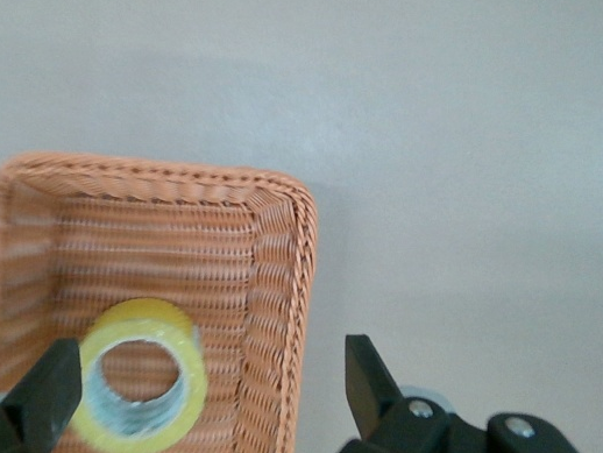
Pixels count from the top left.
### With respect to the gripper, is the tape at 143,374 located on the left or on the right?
left

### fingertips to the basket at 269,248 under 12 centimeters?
no

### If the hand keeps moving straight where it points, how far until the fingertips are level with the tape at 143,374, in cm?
22.1 centimeters

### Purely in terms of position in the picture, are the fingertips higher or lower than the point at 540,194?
lower

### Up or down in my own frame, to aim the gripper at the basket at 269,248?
down

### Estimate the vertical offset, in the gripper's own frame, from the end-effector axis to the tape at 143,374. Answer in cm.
down by 13.9 centimeters

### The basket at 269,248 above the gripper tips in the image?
yes

